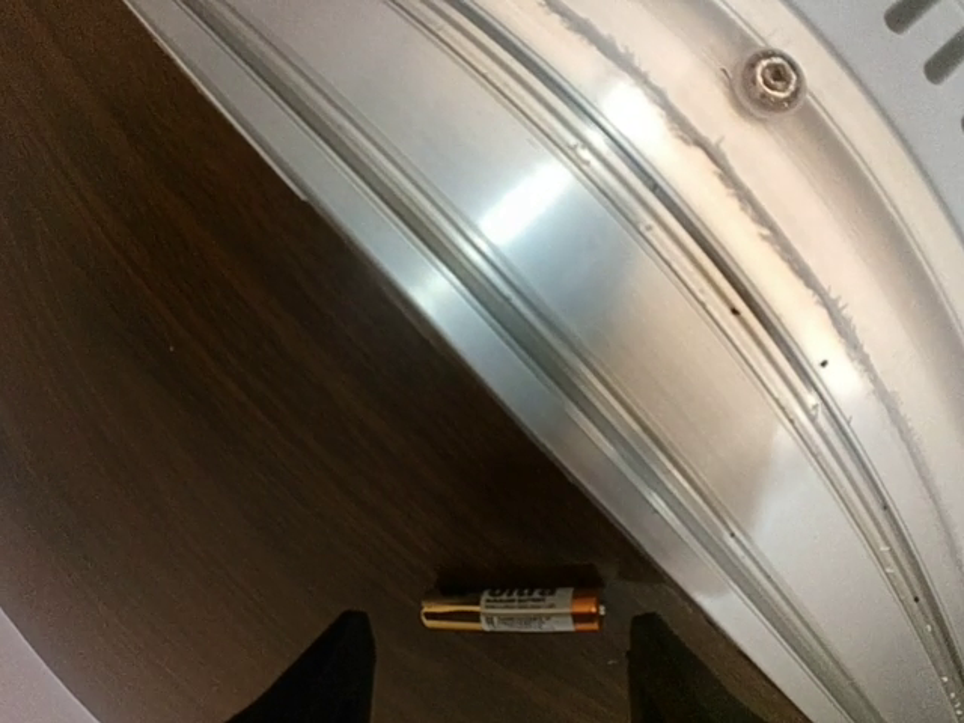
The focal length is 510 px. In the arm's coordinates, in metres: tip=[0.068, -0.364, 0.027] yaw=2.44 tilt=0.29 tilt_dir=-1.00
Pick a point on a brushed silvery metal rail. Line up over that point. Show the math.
Brushed silvery metal rail: at (701, 285)
Spot straight below the gripper: (518, 591)
Gap right in the image ≈ 0.029 m
Gap up in the image ≈ 0.069 m
Image right, in the arm's axes = (cos(yaw), sin(yaw)) = (cos(2.44), sin(2.44)) = (-0.764, 0.645)
Image up, in the arm's axes = (-sin(yaw), cos(yaw)) = (-0.645, -0.764)
Move = gap right * image right + gap up * image up = 0.029 * (-0.764, 0.645) + 0.069 * (-0.645, -0.764) = (-0.067, -0.034) m
New position = tip + move = (0.068, -0.364) + (-0.067, -0.034) = (0.001, -0.398) m
Length of the move = sqrt((-0.067)^2 + (-0.034)^2) = 0.075 m
Already lined up (within 0.02 m)? 0.075 >= 0.02, so no
